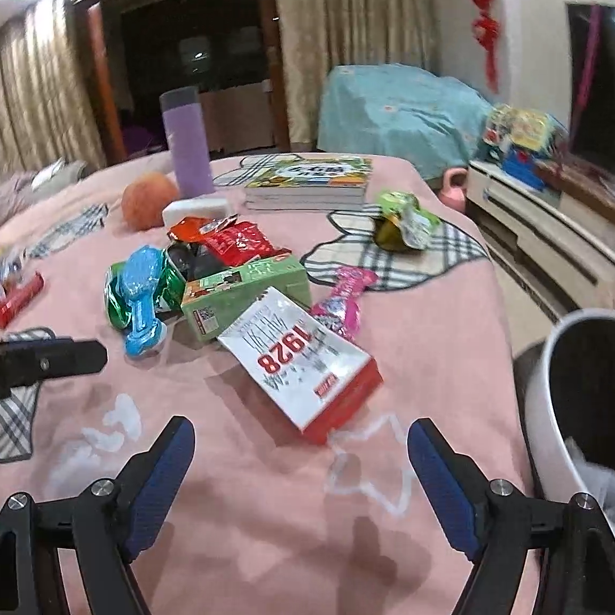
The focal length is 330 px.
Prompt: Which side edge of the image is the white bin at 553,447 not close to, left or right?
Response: left

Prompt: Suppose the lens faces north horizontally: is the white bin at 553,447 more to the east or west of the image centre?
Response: east

